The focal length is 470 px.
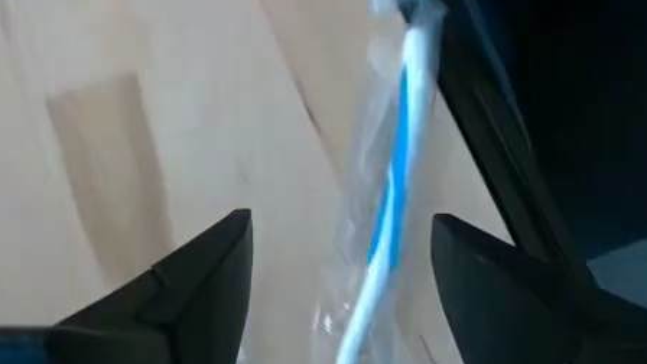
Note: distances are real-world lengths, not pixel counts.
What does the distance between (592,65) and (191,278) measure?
208mm

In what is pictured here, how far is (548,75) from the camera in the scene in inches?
8.05

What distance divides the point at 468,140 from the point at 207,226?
0.101 m

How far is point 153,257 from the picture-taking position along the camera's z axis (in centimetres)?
15.0

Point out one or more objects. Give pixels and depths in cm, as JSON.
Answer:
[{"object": "blue core", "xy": [392, 205], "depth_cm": 16.2}]

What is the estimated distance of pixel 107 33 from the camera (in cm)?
16.2

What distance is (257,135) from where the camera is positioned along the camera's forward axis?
0.542 feet

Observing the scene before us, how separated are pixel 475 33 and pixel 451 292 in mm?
124

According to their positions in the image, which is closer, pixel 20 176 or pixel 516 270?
pixel 516 270

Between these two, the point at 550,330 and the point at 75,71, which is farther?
the point at 75,71

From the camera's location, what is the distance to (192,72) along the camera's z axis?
0.165 meters

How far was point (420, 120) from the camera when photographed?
0.562 ft

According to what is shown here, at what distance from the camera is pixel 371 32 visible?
0.182 meters

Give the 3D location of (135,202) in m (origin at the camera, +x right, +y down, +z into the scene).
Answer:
(-0.063, 0.007, 0.153)

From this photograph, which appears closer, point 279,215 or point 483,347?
point 483,347

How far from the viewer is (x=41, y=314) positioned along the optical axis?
0.141 meters

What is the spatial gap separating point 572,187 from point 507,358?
5.87 inches

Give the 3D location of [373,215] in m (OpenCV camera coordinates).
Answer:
(0.017, 0.012, 0.167)
